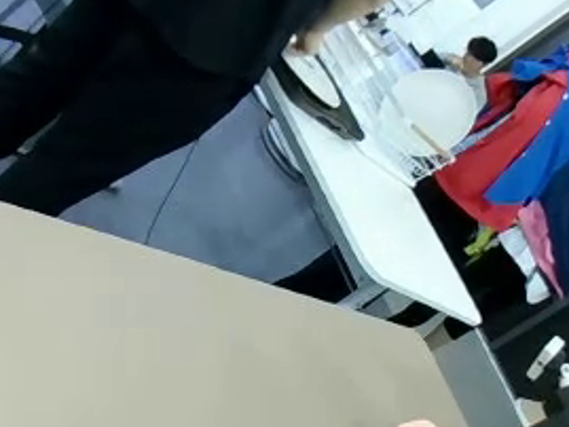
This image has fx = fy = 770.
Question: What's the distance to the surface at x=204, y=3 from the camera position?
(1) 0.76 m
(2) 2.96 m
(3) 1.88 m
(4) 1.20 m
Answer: 4

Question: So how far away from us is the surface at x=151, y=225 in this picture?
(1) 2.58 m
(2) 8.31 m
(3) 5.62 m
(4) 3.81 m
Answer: 1

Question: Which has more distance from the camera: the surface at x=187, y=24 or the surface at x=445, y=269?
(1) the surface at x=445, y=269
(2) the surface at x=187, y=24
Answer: 1

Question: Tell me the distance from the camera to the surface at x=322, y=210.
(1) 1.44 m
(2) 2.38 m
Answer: 1

